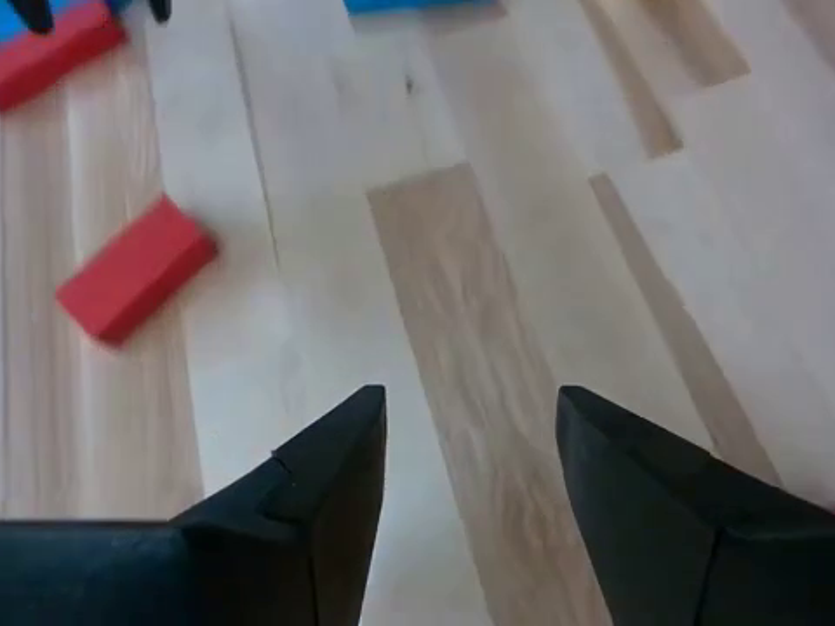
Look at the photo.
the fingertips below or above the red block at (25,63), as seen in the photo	Below
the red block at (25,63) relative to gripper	Left: 21 cm, then up: 8 cm, then forward: 20 cm
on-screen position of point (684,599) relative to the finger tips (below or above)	Below
